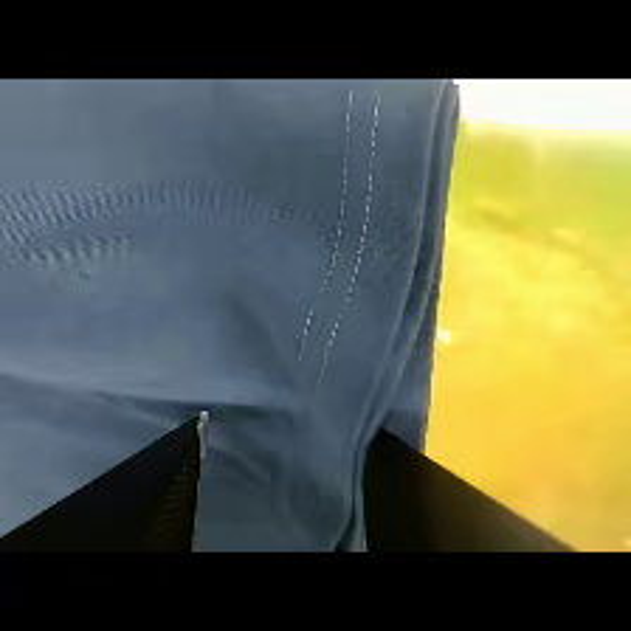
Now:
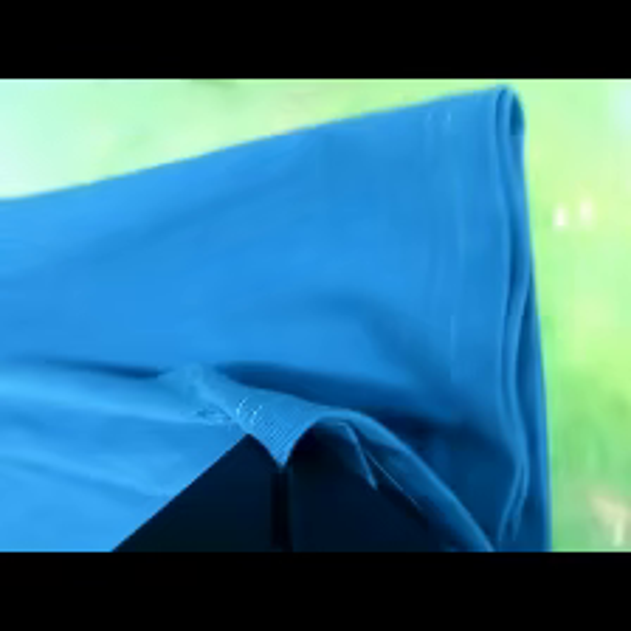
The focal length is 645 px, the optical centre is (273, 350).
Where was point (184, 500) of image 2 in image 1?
on the gripper
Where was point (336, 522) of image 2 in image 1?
on the gripper
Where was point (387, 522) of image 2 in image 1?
on the gripper
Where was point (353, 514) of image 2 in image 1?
on the gripper
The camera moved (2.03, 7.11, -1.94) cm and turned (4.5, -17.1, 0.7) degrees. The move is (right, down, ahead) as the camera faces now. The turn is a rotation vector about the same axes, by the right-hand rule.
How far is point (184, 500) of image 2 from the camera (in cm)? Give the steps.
Match in image 1: it moves with the camera, so can't triangulate
Estimated depth ≈ 14.4 cm
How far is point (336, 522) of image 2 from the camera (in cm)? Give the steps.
Match in image 1: it moves with the camera, so can't triangulate
Estimated depth ≈ 13.3 cm
